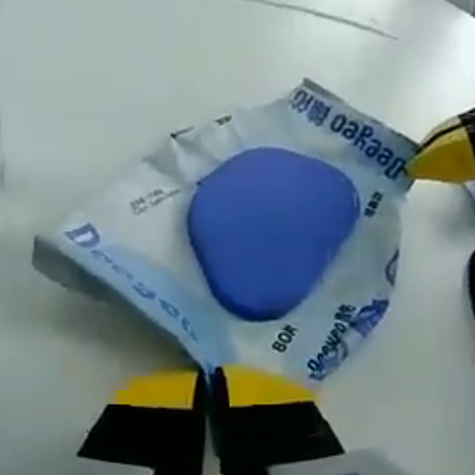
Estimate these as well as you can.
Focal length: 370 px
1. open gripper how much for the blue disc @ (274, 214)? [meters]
0.071
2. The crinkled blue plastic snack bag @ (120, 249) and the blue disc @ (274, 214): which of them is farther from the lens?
blue disc
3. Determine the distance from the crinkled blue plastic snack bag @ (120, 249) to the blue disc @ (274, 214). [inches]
3.0
